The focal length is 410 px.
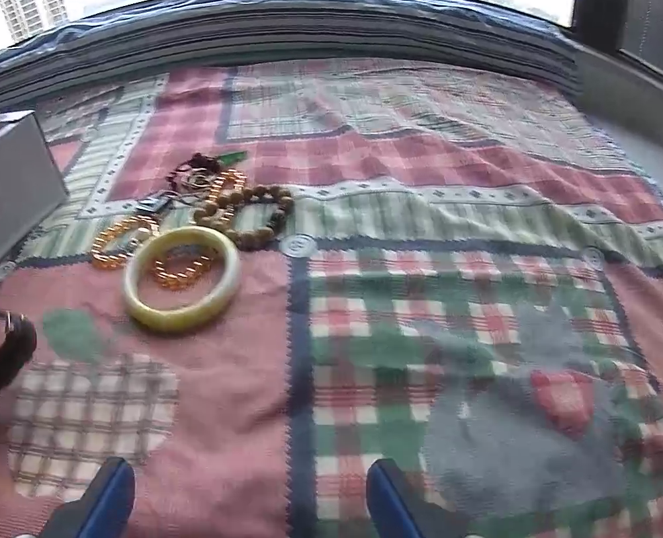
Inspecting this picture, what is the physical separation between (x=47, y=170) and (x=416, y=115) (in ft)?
1.28

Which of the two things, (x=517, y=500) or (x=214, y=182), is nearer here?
(x=517, y=500)

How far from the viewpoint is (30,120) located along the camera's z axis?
10.47 inches

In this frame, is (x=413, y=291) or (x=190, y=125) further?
(x=190, y=125)

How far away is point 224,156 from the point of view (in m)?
0.36

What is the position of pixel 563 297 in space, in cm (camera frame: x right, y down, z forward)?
(17.1, 1.1, 26.4)

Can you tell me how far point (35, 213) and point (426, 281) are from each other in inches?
13.24

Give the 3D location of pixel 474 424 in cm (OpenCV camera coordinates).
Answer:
(7.8, 7.6, 19.2)

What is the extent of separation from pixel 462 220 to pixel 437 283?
77 millimetres

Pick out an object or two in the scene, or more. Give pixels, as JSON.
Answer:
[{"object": "glossy jade bangle", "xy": [182, 279]}]

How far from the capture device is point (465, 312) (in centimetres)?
24.7

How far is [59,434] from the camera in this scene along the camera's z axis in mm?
171

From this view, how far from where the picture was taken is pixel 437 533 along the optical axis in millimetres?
75

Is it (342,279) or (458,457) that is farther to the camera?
(342,279)

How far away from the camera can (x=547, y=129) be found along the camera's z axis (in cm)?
48.4

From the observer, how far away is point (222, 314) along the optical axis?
23.5cm

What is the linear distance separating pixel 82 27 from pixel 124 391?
67.0 centimetres

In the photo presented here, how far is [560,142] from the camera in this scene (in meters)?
0.46
